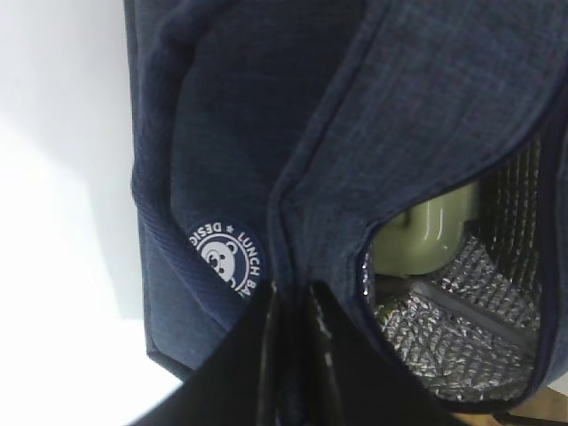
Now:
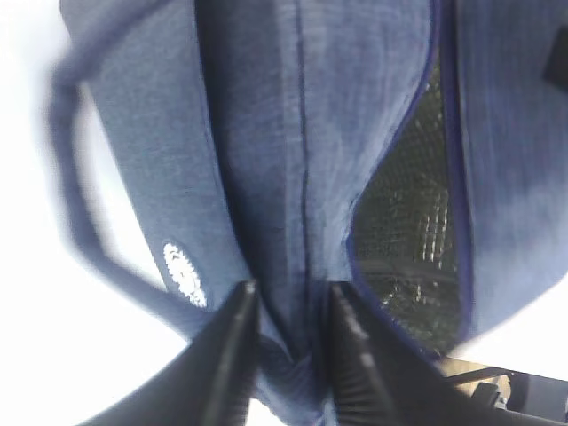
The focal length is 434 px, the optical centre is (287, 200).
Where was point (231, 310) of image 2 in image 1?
on the gripper
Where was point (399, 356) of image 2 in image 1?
on the gripper
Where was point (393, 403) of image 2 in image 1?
on the gripper
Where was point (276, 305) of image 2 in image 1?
moved
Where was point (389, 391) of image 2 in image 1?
on the gripper
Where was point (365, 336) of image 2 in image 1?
on the gripper
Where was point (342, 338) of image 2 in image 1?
on the gripper
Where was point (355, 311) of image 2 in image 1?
on the gripper
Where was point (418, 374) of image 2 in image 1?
on the gripper
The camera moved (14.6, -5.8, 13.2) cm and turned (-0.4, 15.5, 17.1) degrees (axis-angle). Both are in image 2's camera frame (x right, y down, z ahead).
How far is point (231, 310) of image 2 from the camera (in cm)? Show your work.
Same point in image 1: it moves with the camera, so can't triangulate
Estimated depth ≈ 9.3 cm
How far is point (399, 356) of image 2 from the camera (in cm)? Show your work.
Same point in image 1: it moves with the camera, so can't triangulate
Estimated depth ≈ 7.5 cm
